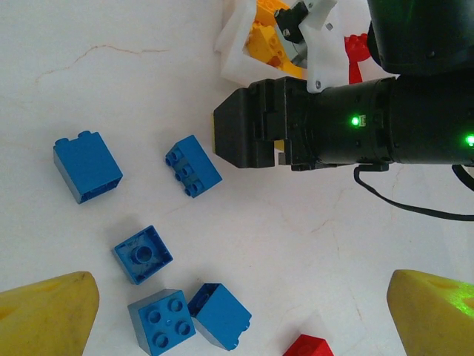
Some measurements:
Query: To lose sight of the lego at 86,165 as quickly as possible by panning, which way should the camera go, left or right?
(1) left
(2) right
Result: (2) right
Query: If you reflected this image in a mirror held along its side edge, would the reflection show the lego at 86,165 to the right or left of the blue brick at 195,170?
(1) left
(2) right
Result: (2) right
